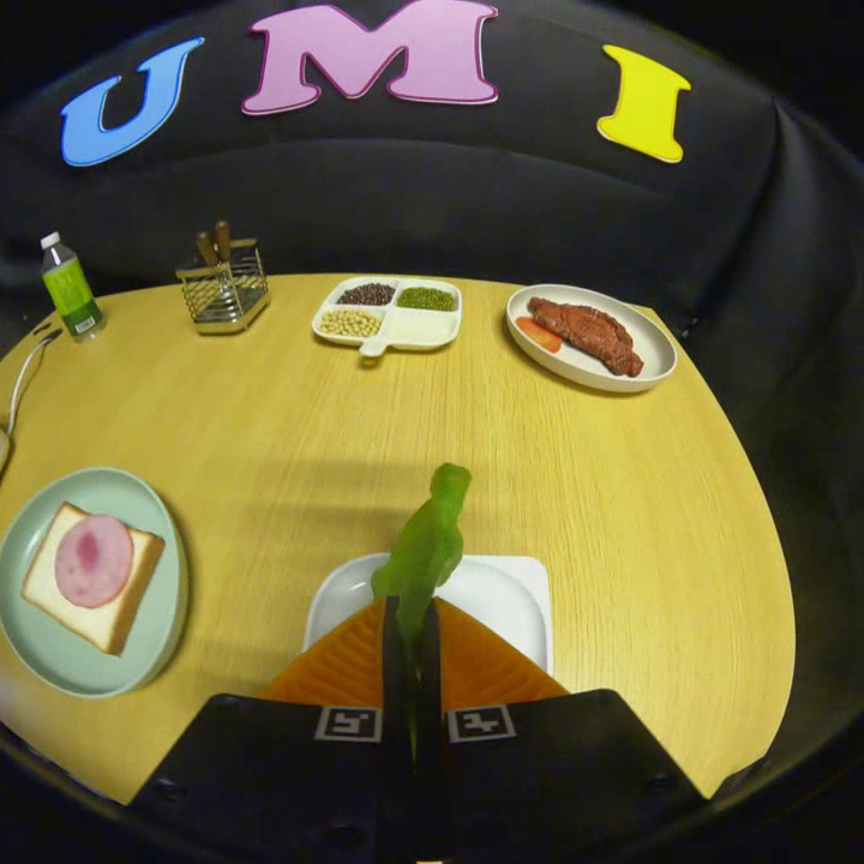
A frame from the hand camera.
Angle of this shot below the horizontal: 49 degrees
